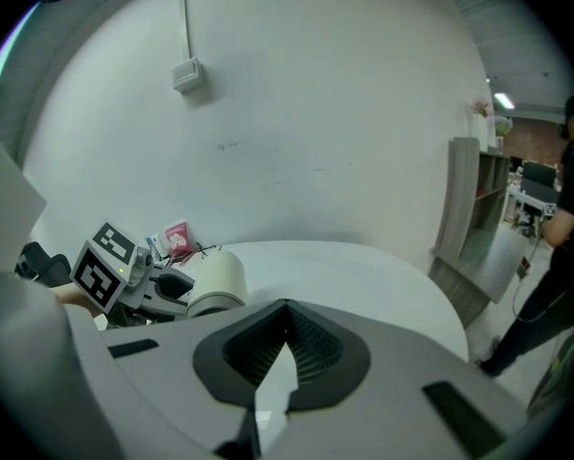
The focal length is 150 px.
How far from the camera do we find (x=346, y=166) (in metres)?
0.45

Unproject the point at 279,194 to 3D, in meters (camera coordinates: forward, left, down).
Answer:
(0.461, 0.025, -0.113)

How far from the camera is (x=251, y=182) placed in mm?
437

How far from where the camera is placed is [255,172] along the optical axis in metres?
0.43

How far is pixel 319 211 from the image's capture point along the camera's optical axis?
0.49 metres

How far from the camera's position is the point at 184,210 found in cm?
44.4

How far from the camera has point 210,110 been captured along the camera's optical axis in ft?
1.09

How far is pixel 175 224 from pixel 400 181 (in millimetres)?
879

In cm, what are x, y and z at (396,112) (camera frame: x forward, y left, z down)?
(37.4, -40.1, -43.1)

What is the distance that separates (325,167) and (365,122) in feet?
0.71

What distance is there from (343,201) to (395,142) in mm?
306

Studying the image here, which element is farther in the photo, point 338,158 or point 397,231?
point 397,231

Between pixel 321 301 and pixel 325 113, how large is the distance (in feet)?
1.66

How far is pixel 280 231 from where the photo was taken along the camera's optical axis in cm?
50.9

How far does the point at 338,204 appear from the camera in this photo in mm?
492

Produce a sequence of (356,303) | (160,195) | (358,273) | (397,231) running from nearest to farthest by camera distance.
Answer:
(356,303), (358,273), (160,195), (397,231)

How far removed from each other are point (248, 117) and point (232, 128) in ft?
0.19

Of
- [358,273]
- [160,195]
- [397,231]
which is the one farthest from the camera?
[397,231]

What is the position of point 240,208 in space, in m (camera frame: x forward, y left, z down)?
(0.464, 0.152, -0.072)

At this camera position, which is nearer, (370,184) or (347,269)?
(347,269)

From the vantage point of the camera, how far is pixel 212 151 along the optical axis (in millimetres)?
385

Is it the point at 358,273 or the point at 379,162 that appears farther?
the point at 379,162

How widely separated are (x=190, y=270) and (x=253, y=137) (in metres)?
0.45
